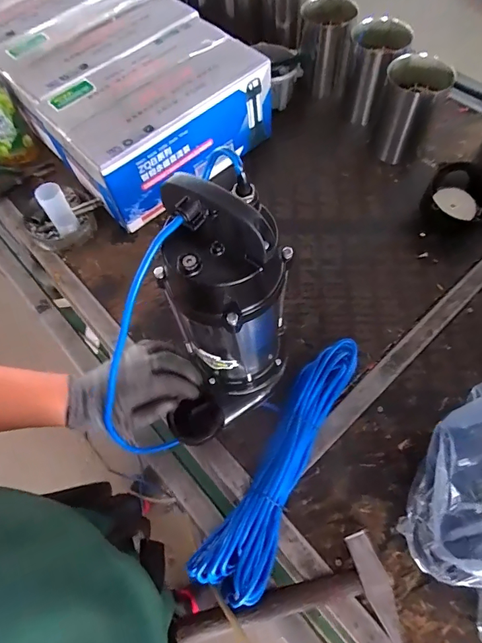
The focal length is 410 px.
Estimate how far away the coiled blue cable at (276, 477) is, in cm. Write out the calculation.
Edge pixels: (356, 344), (213, 586)
Actual size ≈ 40.7 cm
Size in pixels = √((356 − 213)² + (586 − 344)²) = 281 px
Depth = focal length × actual size ÷ size in pixels = 410 × 40.7 ÷ 281 = 59.4 cm
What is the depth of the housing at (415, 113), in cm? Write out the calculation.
Edge pixels: (433, 57), (379, 160)
Actual size ≈ 23.6 cm
Size in pixels = √((433 − 379)² + (160 − 57)²) = 116 px
Depth = focal length × actual size ÷ size in pixels = 410 × 23.6 ÷ 116 = 83.4 cm
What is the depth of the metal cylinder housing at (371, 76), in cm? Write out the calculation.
Edge pixels: (404, 22), (350, 122)
Actual size ≈ 24.9 cm
Size in pixels = √((404 − 350)² + (122 − 22)²) = 114 px
Depth = focal length × actual size ÷ size in pixels = 410 × 24.9 ÷ 114 = 89.6 cm
